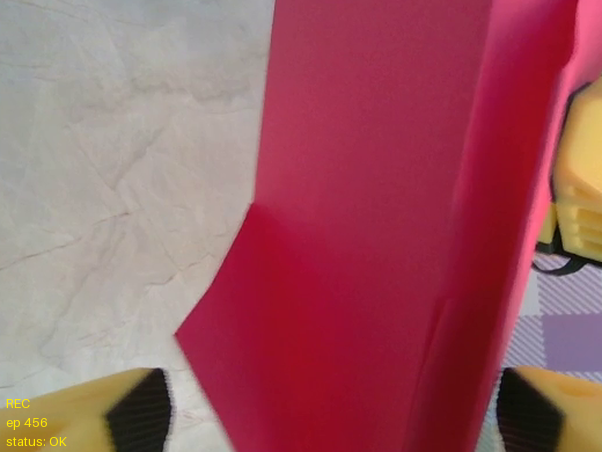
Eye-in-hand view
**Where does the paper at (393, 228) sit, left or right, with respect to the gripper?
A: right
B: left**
A

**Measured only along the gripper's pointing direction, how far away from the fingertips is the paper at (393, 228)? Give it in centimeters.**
1.1 cm

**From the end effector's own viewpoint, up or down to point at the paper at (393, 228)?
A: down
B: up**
B

